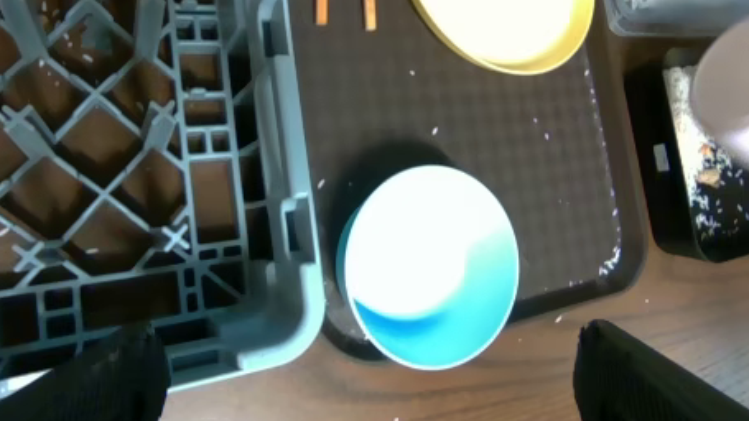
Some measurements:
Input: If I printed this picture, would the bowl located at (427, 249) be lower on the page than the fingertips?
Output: no
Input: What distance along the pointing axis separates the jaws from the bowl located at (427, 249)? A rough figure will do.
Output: 0.23 meters
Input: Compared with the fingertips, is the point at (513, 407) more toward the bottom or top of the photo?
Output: bottom
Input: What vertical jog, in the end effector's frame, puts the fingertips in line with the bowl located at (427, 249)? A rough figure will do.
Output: down 0.14 meters
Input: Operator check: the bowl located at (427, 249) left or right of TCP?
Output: right
